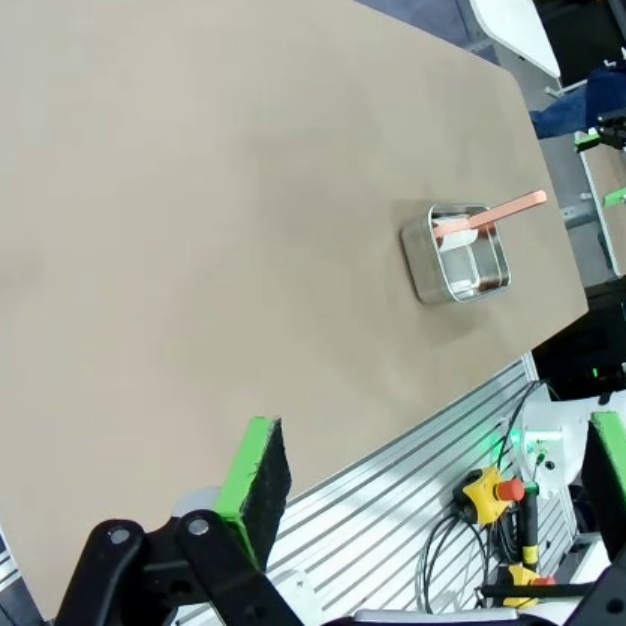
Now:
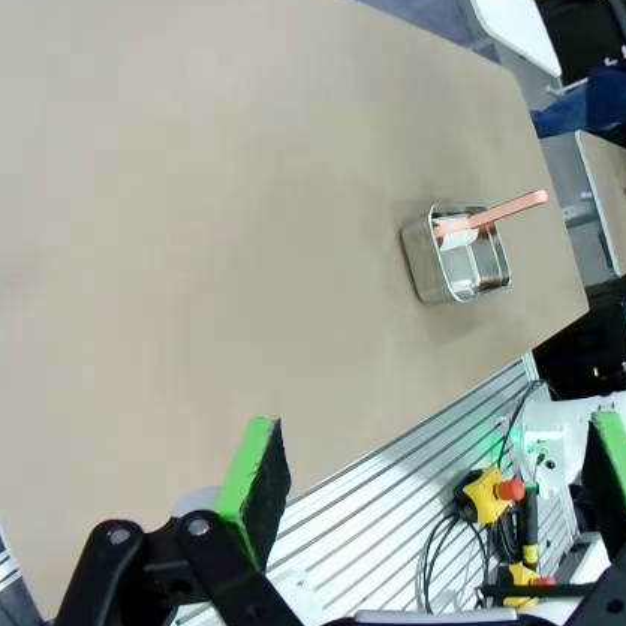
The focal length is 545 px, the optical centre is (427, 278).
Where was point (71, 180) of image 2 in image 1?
[71, 181]
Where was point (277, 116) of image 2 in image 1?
[277, 117]
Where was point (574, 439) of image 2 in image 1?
[573, 439]
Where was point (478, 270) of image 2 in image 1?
[478, 271]
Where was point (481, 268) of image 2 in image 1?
[481, 269]
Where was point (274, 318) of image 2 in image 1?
[274, 318]
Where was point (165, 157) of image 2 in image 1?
[165, 159]
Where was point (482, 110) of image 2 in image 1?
[482, 111]
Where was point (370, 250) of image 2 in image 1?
[370, 251]
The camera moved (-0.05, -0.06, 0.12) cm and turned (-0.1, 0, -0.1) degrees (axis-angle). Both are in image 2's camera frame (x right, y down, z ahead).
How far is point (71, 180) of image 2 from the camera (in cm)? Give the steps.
Same point in image 1: (71, 181)
Lens distortion: too large to triangulate
Depth ≈ 35.1 cm
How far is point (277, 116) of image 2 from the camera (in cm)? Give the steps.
Same point in image 1: (277, 117)
Lens distortion: too large to triangulate
Depth ≈ 55.8 cm
